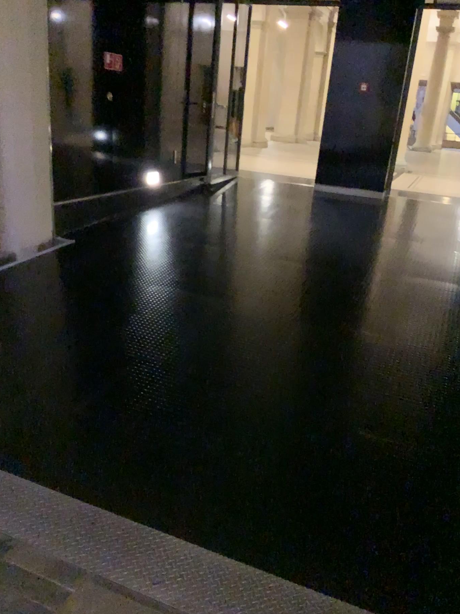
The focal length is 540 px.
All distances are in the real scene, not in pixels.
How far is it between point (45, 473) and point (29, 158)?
341cm

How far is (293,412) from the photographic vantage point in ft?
9.04

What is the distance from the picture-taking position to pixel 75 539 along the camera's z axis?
1.93 metres

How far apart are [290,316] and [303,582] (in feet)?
7.23

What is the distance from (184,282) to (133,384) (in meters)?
1.54

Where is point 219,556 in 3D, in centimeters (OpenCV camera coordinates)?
(-4, 87, 189)

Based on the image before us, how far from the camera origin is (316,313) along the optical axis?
153 inches

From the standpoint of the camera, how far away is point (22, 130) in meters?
4.72

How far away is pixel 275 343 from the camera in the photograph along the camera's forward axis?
3.43 meters

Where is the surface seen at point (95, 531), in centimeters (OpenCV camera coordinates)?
(-49, 82, 196)

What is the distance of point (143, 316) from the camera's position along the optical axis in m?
3.70

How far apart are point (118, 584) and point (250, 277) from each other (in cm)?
297

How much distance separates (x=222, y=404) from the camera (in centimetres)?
277

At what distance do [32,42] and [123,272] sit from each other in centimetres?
205

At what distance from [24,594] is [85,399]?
1.12m

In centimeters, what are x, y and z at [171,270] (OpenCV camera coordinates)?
(-49, -31, 454)

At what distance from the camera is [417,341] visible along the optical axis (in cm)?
353

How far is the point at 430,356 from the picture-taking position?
3.36 meters
